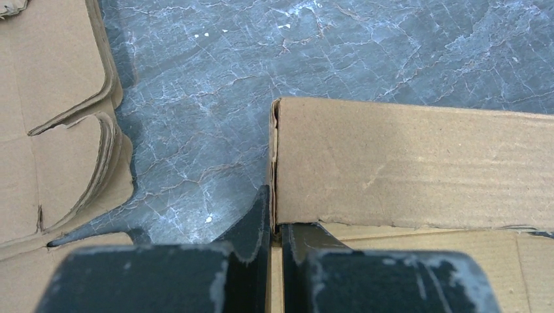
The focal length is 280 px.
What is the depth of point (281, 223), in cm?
9.3
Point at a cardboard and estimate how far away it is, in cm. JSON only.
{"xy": [377, 164], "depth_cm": 9.9}
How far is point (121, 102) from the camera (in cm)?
19.1
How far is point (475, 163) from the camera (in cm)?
10.2
